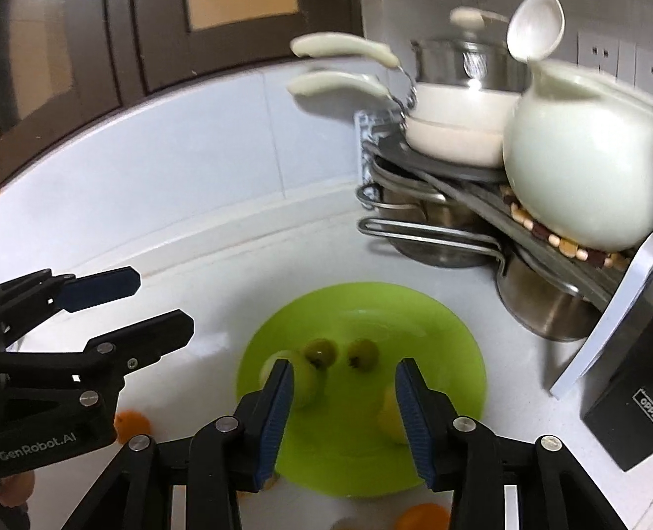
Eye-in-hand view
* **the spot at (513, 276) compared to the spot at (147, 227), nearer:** the spot at (513, 276)
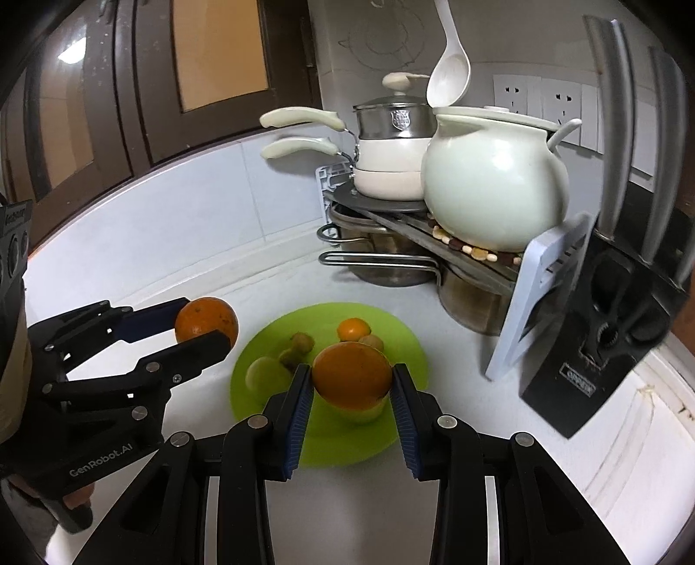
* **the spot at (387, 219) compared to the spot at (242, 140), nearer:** the spot at (387, 219)
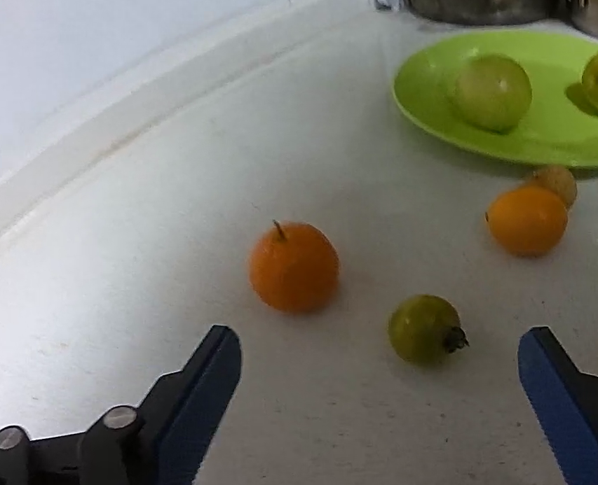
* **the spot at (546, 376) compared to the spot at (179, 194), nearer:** the spot at (546, 376)
